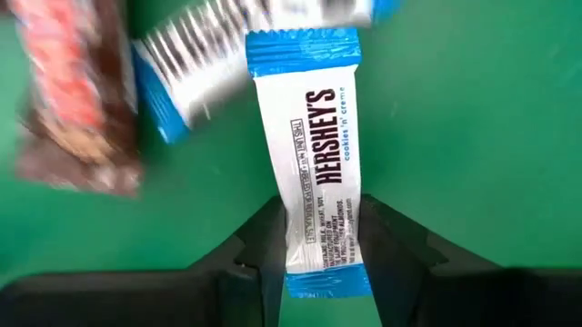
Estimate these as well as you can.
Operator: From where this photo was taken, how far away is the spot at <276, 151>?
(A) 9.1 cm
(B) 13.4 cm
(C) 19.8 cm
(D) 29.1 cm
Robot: A
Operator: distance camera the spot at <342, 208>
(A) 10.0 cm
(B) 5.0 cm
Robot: A
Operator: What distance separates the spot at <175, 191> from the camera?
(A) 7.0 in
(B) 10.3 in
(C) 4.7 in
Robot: C
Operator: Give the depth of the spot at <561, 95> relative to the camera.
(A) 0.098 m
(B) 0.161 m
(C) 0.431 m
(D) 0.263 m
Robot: A
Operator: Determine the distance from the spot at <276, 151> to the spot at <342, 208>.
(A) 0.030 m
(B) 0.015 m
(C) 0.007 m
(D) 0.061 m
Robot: A
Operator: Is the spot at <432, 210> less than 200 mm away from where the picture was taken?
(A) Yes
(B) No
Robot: A
